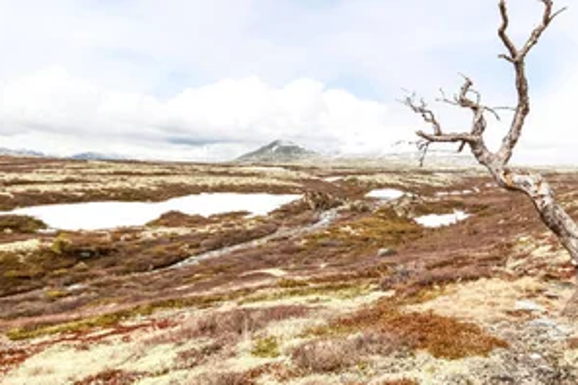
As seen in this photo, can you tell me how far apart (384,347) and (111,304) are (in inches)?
1331

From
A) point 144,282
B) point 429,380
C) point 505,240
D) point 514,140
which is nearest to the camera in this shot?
point 429,380

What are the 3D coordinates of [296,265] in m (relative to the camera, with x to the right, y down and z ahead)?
(1.64, 8.59, 52.94)

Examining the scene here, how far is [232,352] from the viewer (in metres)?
14.0

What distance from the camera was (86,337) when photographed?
21.8 metres

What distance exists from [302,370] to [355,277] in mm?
23911

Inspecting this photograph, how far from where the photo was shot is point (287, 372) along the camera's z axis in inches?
446

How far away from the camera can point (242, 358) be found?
43.3ft

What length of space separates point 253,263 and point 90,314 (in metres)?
23.1

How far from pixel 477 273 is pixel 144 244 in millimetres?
57625

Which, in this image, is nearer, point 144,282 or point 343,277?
point 343,277

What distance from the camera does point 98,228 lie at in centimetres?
8293

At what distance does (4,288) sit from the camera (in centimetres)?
5546

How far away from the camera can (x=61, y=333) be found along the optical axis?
27.8 metres

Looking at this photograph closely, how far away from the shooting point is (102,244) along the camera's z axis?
225 feet

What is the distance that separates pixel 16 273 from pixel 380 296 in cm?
5103

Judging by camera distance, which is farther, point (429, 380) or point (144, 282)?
point (144, 282)

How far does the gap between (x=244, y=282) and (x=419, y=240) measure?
97.1 feet

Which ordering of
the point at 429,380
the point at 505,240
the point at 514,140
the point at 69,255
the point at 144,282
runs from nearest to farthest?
the point at 429,380
the point at 514,140
the point at 505,240
the point at 144,282
the point at 69,255

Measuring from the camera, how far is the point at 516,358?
10.3 m

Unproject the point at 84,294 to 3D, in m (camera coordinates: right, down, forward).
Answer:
(-19.44, 10.35, 50.31)

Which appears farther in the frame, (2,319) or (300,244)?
(300,244)

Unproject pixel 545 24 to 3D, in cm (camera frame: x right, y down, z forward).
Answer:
(910, -590, 1419)
